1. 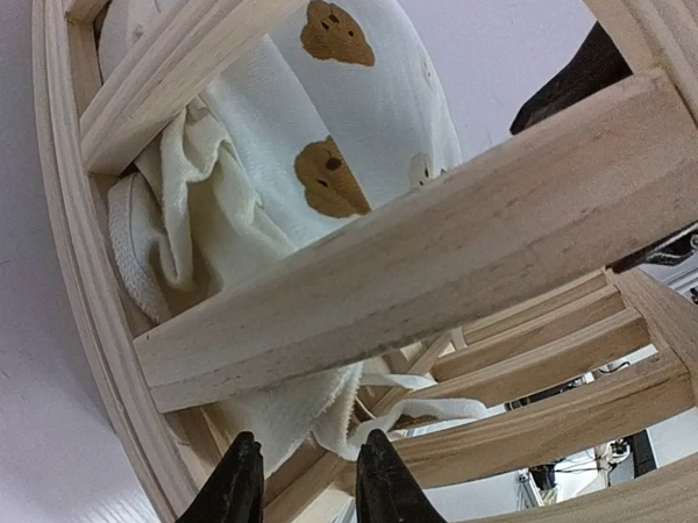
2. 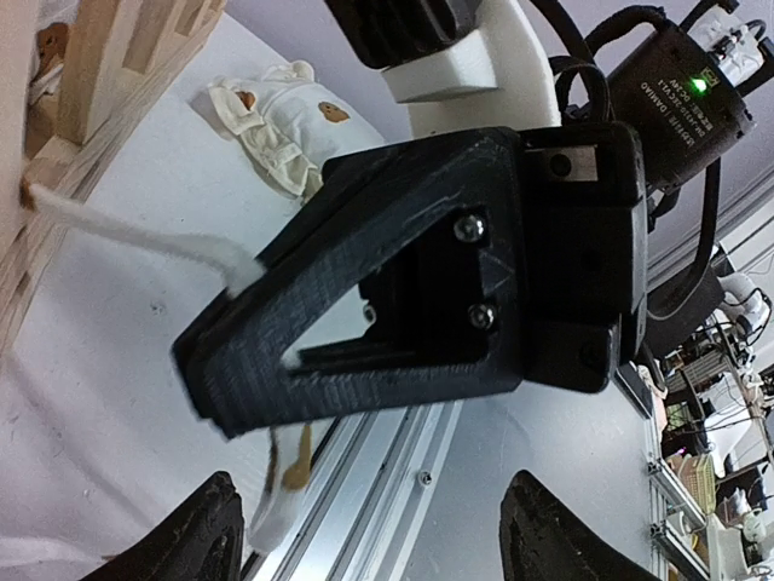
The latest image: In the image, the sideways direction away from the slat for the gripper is right.
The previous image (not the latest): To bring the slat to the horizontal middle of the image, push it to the left.
